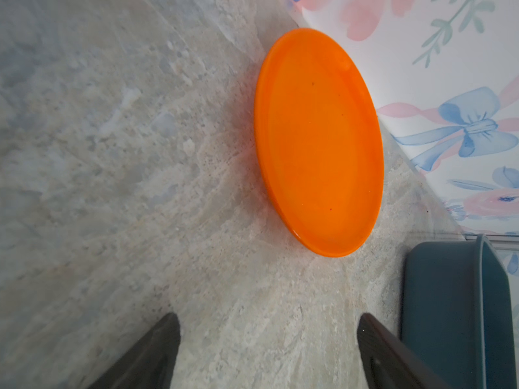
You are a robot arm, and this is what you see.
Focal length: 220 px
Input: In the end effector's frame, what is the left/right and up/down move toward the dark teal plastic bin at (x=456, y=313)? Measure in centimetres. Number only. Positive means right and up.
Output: (17.3, -9.4)
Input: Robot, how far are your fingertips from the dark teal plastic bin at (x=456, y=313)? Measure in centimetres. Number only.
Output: 21.0
